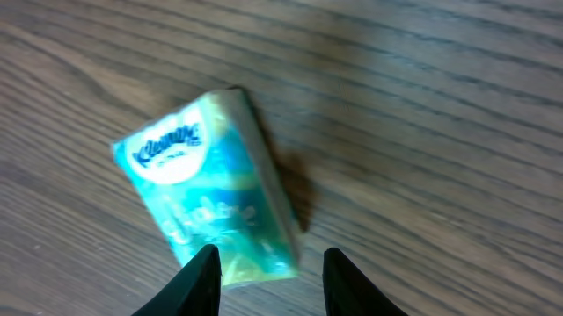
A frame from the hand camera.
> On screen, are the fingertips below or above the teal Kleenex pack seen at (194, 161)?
In the photo, the fingertips are below the teal Kleenex pack seen at (194, 161).
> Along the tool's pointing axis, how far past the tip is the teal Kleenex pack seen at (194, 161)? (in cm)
2 cm forward.
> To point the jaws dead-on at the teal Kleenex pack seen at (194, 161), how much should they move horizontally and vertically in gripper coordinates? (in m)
Shift 0.03 m left and 0.03 m up.
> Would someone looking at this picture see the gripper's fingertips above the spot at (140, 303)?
Yes.
